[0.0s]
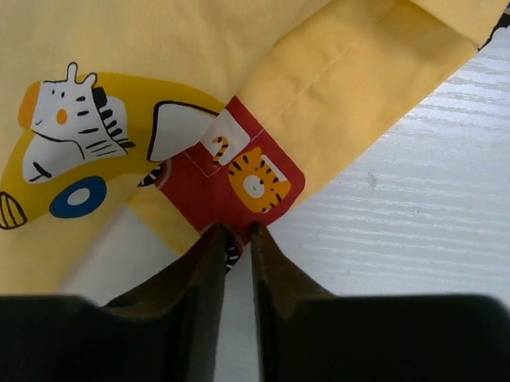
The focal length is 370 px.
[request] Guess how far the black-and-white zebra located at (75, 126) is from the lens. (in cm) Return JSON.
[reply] {"value_cm": 9.3}
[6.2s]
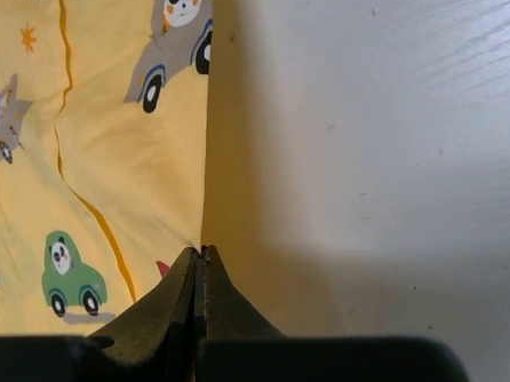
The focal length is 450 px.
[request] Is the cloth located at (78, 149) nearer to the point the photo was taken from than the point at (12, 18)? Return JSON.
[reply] {"value": true}
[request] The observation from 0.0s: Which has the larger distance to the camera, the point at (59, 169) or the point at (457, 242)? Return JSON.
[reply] {"value": "point at (457, 242)"}
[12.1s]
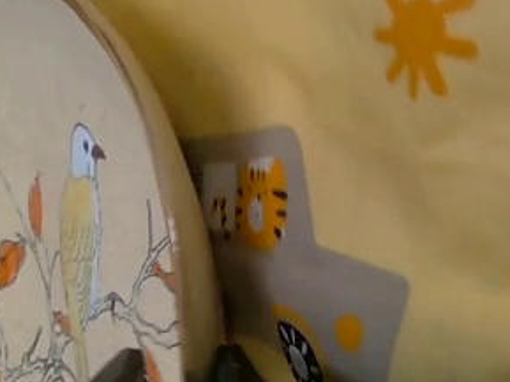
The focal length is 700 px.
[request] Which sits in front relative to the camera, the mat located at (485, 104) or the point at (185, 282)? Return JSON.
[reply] {"value": "mat located at (485, 104)"}
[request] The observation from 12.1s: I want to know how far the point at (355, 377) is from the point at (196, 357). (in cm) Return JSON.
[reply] {"value_cm": 3.2}
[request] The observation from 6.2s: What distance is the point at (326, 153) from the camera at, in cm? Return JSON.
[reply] {"value_cm": 17.4}
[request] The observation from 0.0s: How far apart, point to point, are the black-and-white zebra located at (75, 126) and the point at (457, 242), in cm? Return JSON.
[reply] {"value_cm": 14.1}
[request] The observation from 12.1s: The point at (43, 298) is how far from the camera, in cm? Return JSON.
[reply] {"value_cm": 25.6}
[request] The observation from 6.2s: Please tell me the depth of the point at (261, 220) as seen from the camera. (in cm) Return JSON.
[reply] {"value_cm": 19.5}
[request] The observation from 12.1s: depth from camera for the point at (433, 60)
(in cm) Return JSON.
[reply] {"value_cm": 11.0}
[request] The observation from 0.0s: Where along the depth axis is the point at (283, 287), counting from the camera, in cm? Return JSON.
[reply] {"value_cm": 8.3}
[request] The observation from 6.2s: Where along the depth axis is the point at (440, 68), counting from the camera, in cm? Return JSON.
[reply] {"value_cm": 14.7}
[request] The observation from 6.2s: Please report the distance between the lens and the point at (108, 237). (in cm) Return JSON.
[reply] {"value_cm": 24.6}
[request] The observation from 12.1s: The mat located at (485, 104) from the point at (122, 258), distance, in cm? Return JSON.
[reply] {"value_cm": 11.7}
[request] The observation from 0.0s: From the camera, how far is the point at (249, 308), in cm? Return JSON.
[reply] {"value_cm": 15.8}
